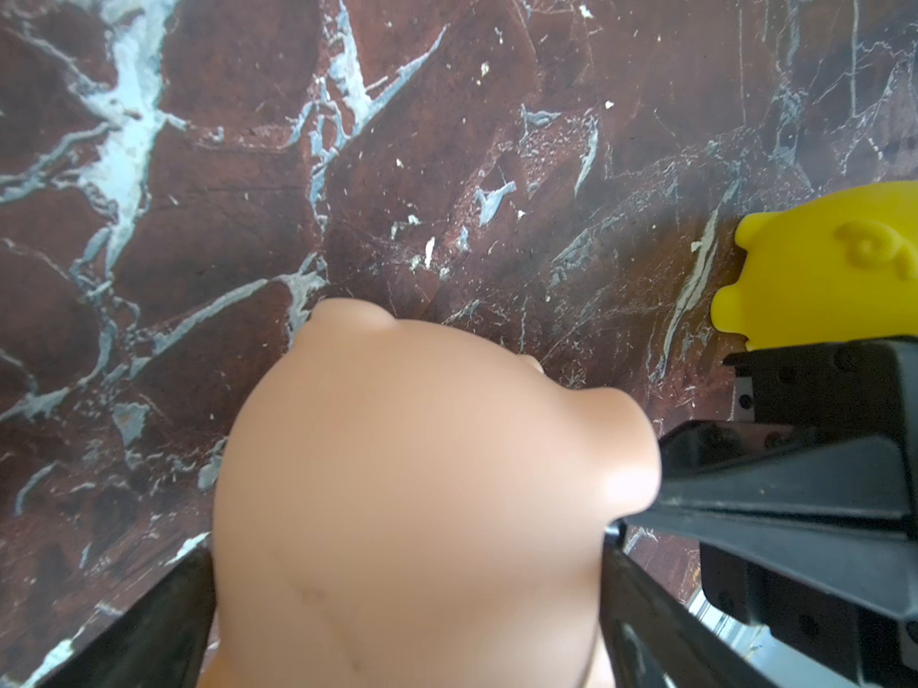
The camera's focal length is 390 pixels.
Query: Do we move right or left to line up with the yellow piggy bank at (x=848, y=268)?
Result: right
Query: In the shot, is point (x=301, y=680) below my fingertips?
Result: yes
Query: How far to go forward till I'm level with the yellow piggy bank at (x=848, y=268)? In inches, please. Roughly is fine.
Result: 5
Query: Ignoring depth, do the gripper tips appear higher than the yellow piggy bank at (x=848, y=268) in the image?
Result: no
